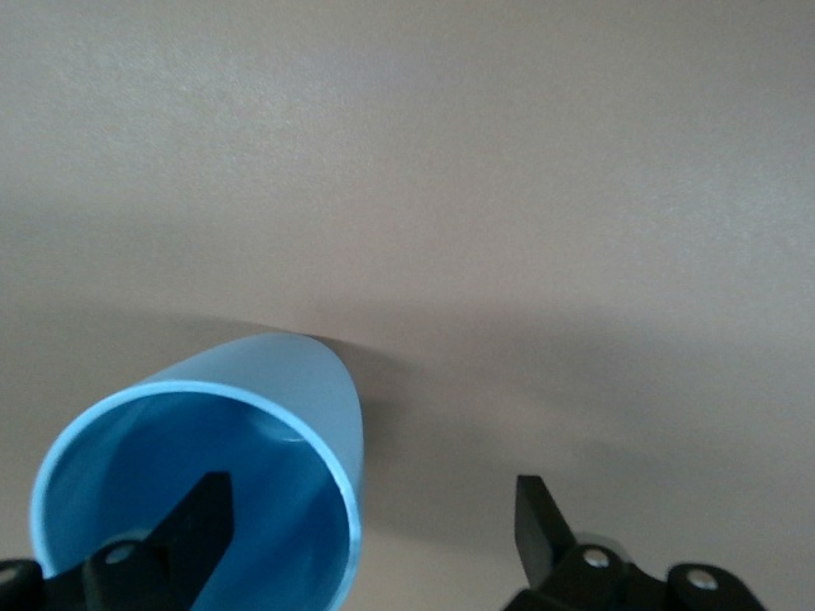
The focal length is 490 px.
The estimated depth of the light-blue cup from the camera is 22.1 centimeters.
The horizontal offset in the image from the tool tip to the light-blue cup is 4.8 centimeters left.
